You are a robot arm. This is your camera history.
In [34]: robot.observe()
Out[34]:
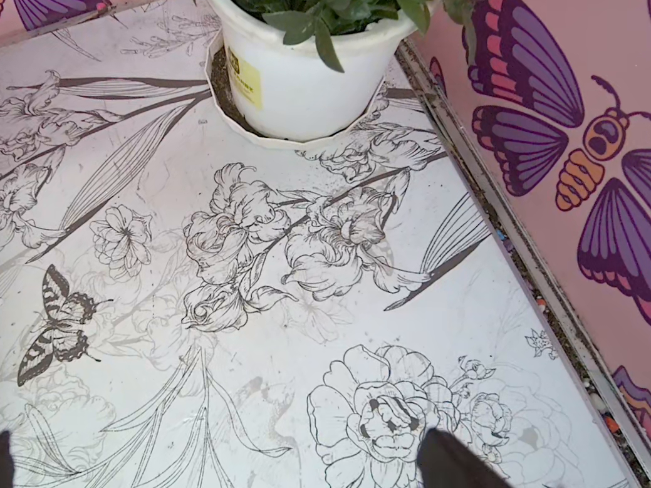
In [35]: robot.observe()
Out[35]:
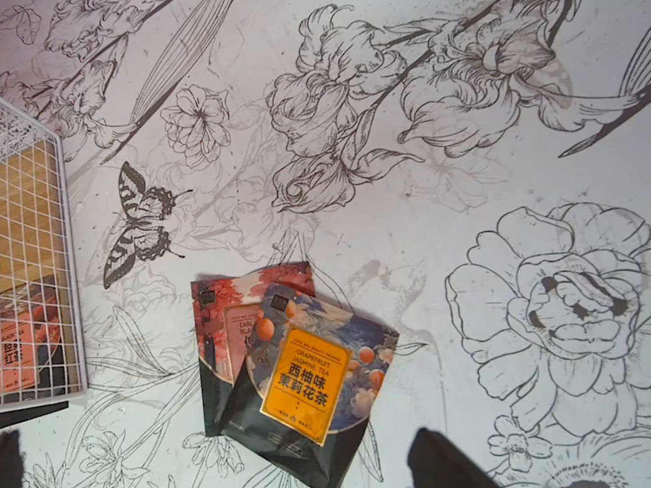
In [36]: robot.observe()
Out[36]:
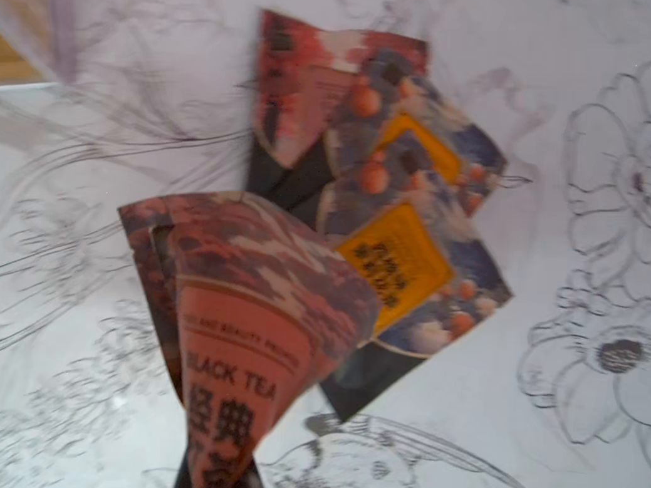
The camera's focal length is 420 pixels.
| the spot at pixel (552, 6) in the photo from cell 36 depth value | 22.6 cm |
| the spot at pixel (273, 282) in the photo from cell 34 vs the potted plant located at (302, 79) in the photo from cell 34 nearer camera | the potted plant located at (302, 79) in the photo from cell 34 |
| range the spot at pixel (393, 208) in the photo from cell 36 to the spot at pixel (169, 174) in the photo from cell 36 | 9.6 cm |
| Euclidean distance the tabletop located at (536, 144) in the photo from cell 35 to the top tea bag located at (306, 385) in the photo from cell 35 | 18.0 cm |
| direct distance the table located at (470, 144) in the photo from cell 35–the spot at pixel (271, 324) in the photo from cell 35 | 15.3 cm |
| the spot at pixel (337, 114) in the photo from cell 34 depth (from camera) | 35.1 cm |
